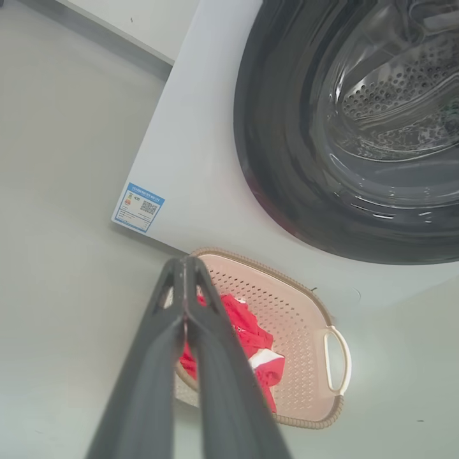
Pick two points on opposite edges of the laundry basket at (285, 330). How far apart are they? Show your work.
Real size ≈ 26.8 cm
Edges: (249, 259), (332, 423)
Size in pixels = √((332 − 249)² + (423 − 259)²) = 184 px
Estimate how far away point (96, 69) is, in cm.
94.4
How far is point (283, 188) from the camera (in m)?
0.437
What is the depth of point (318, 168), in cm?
42.3
